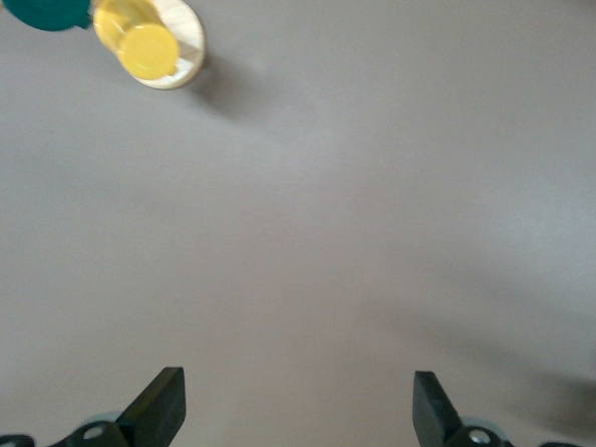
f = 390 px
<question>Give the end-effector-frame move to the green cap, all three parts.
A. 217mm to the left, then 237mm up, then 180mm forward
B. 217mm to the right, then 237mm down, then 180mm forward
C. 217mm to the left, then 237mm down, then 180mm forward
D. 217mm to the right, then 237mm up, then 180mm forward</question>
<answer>A.</answer>
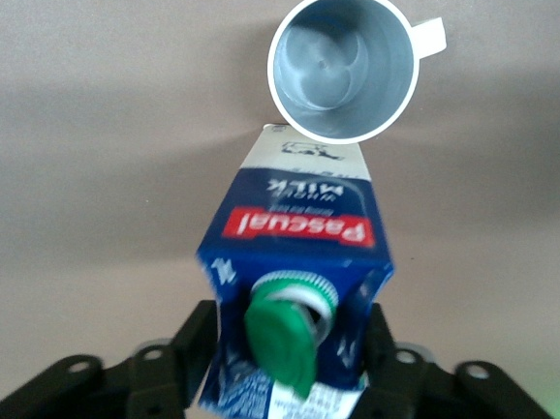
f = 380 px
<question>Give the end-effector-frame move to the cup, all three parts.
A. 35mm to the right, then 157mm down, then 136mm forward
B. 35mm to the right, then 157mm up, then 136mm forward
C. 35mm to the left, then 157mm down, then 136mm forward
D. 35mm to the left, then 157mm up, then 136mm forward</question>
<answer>B.</answer>
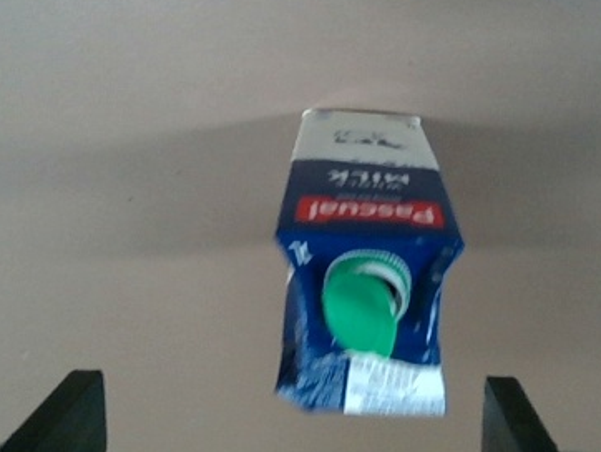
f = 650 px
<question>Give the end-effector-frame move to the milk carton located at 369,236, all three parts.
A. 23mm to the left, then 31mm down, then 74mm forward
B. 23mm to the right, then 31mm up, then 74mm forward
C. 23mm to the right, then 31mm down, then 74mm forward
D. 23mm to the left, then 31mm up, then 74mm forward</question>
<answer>B.</answer>
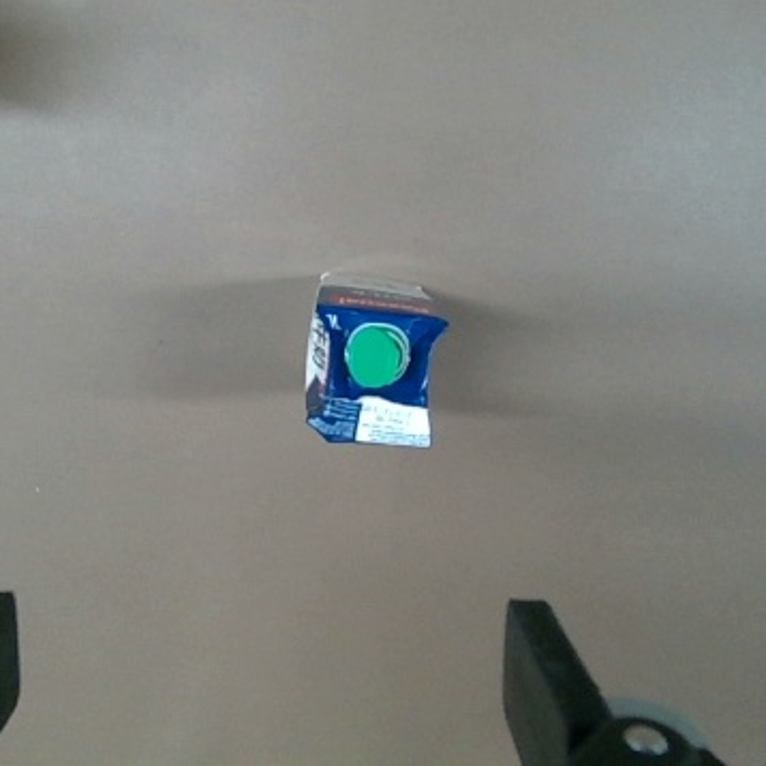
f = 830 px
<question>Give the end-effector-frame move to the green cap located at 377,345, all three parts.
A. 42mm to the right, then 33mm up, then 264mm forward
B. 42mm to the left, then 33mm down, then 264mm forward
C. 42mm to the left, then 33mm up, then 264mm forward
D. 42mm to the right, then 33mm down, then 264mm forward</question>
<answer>A.</answer>
